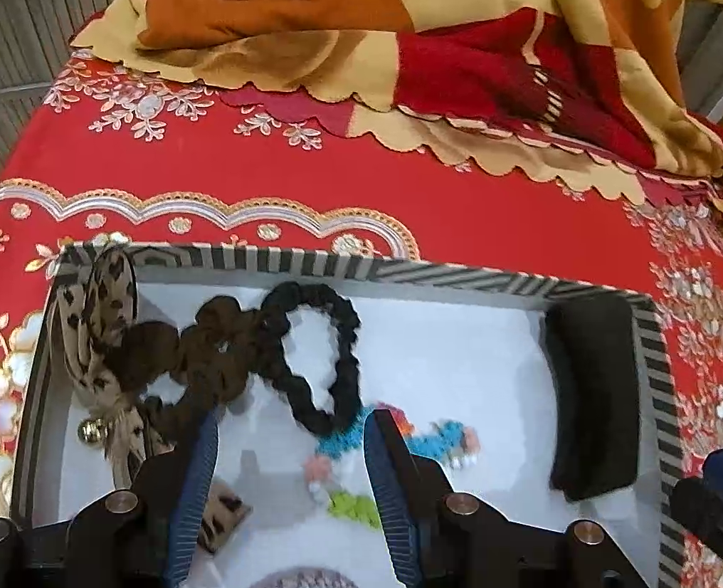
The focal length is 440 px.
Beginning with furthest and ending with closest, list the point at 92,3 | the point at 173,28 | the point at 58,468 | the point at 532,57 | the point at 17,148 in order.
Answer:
the point at 92,3 → the point at 532,57 → the point at 173,28 → the point at 17,148 → the point at 58,468

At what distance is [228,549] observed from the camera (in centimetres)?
15.9

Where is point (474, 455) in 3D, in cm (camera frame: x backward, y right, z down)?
(-20.2, 5.8, 7.8)

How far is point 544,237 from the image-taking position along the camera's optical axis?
0.28 meters

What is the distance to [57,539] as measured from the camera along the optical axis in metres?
0.06

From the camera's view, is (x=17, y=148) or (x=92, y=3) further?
(x=92, y=3)

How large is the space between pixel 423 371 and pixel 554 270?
125mm

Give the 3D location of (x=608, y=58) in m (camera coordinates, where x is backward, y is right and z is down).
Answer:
(-0.318, 0.238, -0.216)

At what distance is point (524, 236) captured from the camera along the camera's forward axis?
27.7cm

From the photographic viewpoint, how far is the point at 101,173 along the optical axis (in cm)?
23.0

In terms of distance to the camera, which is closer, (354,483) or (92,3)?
(354,483)

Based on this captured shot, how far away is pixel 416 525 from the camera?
0.07 meters

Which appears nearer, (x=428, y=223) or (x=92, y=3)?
(x=428, y=223)

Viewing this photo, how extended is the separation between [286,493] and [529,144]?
30.0cm

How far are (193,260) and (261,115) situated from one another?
136mm

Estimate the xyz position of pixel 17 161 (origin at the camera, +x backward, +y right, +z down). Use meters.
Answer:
(-0.206, -0.213, -0.090)

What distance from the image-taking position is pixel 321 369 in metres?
0.20

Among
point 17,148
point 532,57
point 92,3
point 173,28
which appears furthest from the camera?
point 92,3

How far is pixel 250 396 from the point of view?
7.53 inches

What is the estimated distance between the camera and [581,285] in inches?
8.60

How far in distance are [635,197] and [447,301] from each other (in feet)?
0.81

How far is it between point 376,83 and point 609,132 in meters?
0.23

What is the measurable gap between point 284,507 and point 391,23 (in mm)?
339
